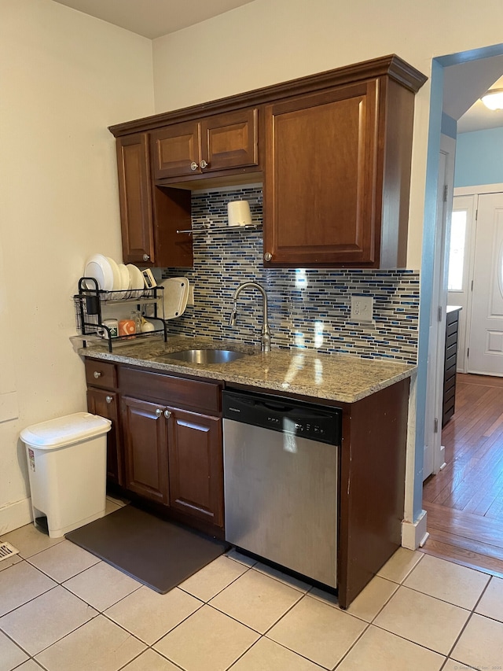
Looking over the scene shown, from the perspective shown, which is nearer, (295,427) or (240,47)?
(295,427)

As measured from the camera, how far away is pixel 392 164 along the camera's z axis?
2.03 meters

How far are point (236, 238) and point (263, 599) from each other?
186 centimetres

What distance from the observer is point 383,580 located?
213 cm

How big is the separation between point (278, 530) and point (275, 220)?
138 centimetres

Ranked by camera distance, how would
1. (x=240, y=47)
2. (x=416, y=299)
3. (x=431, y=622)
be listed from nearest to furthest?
(x=431, y=622)
(x=416, y=299)
(x=240, y=47)

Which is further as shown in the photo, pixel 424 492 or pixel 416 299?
pixel 424 492

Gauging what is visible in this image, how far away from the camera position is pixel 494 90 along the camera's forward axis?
3.95 metres

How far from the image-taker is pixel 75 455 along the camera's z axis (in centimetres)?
250

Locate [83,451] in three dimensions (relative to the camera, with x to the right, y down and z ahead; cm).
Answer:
(-86, 60, 253)

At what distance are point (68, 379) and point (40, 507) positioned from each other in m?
0.70

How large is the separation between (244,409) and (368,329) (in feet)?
2.49

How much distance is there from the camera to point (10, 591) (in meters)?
2.09

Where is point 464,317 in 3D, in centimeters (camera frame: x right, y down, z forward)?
(248, -21, 571)

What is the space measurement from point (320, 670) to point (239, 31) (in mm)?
2967

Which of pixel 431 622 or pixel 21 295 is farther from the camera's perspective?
pixel 21 295

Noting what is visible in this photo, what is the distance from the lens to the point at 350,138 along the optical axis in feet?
6.62

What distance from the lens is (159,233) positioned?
2881 mm

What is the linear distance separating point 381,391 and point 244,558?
1.03 m

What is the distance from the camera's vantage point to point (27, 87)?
8.26 feet

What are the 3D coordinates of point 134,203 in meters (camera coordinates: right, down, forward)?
(-0.69, -0.78, 2.90)

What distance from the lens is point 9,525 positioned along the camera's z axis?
2.58m

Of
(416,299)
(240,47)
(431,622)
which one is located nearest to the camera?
(431,622)
